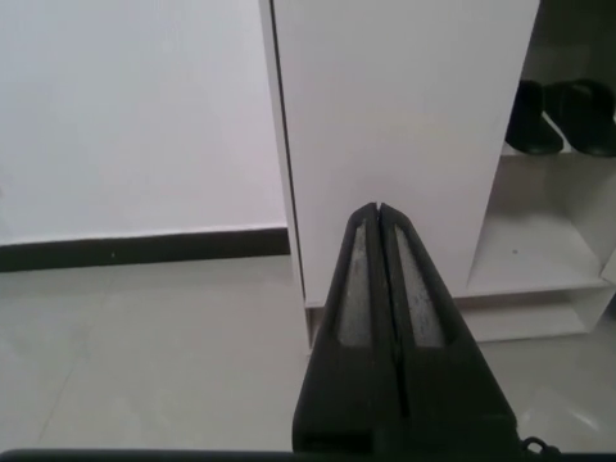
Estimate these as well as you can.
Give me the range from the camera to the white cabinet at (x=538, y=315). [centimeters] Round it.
Around 78 cm

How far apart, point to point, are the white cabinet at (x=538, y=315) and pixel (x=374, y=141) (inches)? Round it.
Around 22 in

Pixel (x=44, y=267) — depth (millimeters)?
Around 944 mm

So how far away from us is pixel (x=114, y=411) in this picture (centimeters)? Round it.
Around 72 cm

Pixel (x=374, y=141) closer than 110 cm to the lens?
Yes

